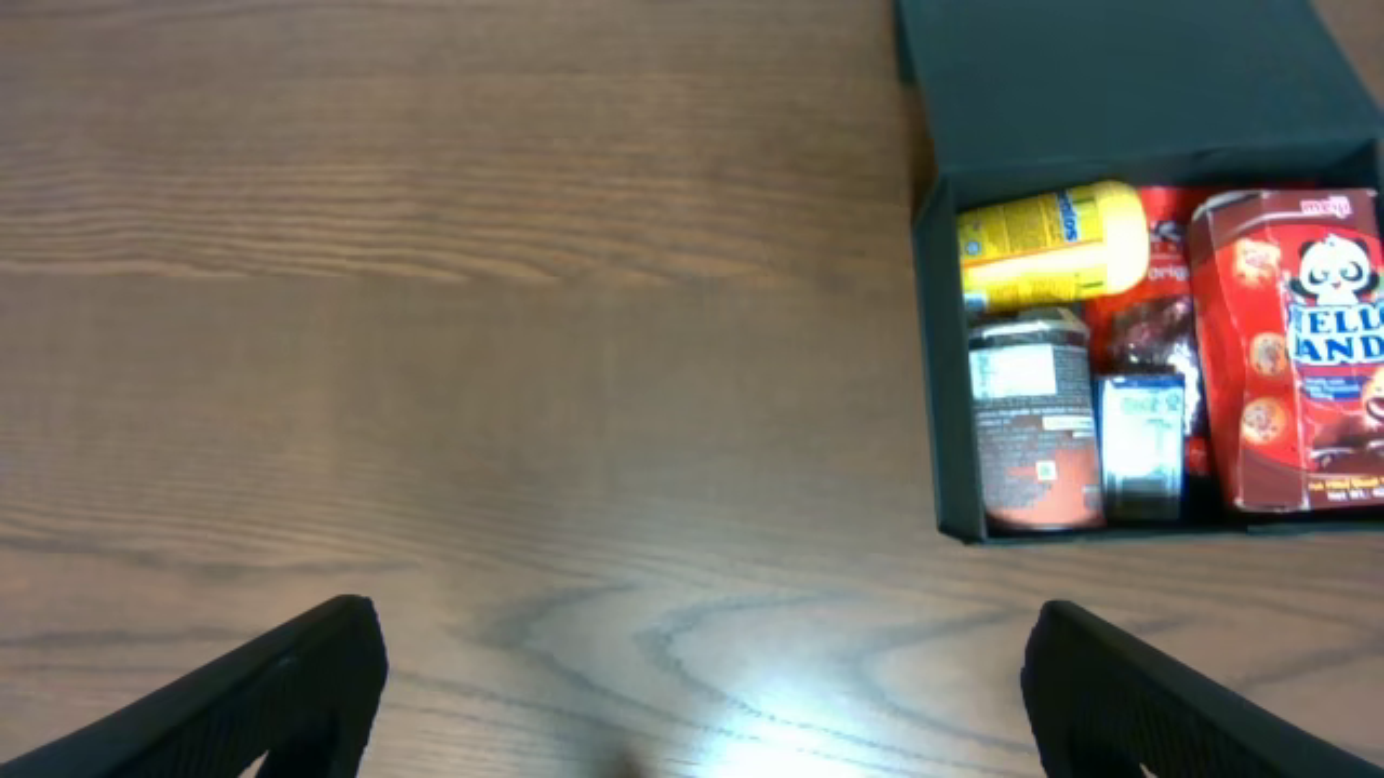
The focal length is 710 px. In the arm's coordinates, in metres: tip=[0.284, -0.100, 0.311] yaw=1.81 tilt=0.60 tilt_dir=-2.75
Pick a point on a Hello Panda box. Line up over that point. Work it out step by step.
Hello Panda box: pixel (1285, 258)
Going straight down, the gripper lands at: (748, 518)
Offset right in the picture ≈ 0.238 m
Offset up in the picture ≈ 0.121 m
Picture right, in the arm's axes = (cos(yaw), sin(yaw)) = (cos(1.81), sin(1.81)) = (-0.237, 0.972)
Picture up, in the arm's axes = (-sin(yaw), cos(yaw)) = (-0.972, -0.237)
Move = offset right × picture right + offset up × picture up = 0.238 × (-0.237, 0.972) + 0.121 × (-0.972, -0.237) = (-0.174, 0.203) m
Target = tip + move = (0.284, -0.100) + (-0.174, 0.203) = (0.110, 0.103) m
Distance to move = √((-0.174)² + 0.203²) = 0.267 m
Lined up already (within 0.02 m)? 0.267 ≥ 0.02, so no
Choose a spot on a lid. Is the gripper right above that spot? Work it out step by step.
Lid: pixel (1065, 78)
Going straight down, the gripper lands at: (748, 518)
Offset right in the picture ≈ 0.163 m
Offset up in the picture ≈ 0.227 m
Picture right, in the arm's axes = (cos(yaw), sin(yaw)) = (cos(1.81), sin(1.81)) = (-0.237, 0.972)
Picture up, in the arm's axes = (-sin(yaw), cos(yaw)) = (-0.972, -0.237)
Move = offset right × picture right + offset up × picture up = 0.163 × (-0.237, 0.972) + 0.227 × (-0.972, -0.237) = (-0.259, 0.105) m
Target = tip + move = (0.284, -0.100) + (-0.259, 0.105) = (0.025, 0.005) m
Distance to move = √((-0.259)² + 0.105²) = 0.279 m
Lined up (within 0.02 m)? 0.279 ≥ 0.02, so no
